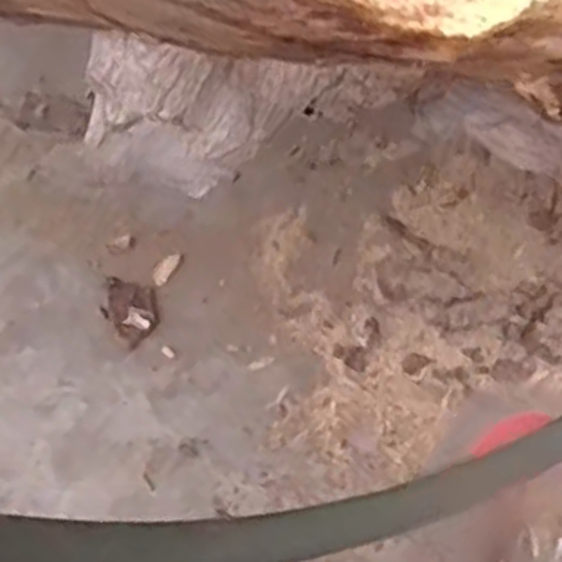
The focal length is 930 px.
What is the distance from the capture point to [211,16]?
191 mm

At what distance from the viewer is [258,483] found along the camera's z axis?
28.96 inches

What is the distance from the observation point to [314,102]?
52.6 cm

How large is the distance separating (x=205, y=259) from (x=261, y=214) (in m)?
0.070

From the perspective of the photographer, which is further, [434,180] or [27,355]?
[434,180]

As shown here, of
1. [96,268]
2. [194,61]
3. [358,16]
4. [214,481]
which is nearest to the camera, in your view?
[358,16]

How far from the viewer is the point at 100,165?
0.518m

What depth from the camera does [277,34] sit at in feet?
0.631

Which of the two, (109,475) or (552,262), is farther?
(552,262)

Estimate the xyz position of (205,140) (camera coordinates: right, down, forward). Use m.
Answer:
(-0.041, -0.076, 0.505)

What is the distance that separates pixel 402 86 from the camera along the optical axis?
501 mm

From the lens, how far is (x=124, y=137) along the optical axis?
1.641ft

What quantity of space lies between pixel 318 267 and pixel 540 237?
0.212 meters

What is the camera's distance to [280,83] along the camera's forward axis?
0.505m

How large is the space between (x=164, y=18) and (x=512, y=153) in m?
0.367

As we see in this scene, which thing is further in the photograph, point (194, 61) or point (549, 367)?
point (549, 367)

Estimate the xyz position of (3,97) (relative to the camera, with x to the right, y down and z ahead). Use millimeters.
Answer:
(-275, -181, 939)

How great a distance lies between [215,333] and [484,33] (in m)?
0.631

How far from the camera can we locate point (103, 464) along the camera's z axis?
0.745 m

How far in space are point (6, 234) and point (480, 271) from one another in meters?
0.432

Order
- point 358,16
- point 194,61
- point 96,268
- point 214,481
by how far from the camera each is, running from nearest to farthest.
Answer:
point 358,16
point 194,61
point 214,481
point 96,268

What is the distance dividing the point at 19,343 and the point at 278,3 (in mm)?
662

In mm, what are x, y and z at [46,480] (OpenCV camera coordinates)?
(-187, 159, 743)
